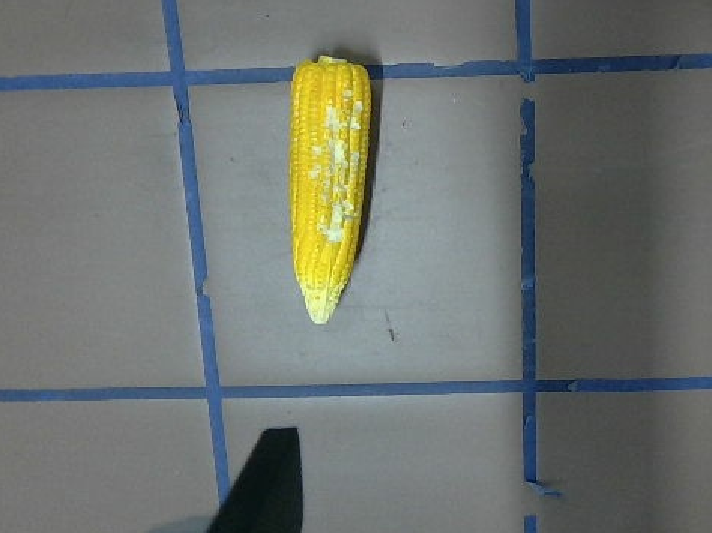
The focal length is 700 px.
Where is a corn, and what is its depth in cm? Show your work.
Position in the image: (331, 87)
Edge pixels: (323, 323), (332, 59)
Size in the image = √((332 - 323)² + (323 - 59)²) = 264 px
Physical size ≈ 17.5 cm
Depth = focal length × physical size / size in the image = 700 × 17.5 / 264 = 46.4 cm
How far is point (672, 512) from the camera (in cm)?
54.5
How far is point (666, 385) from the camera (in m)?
0.518
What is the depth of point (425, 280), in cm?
50.3
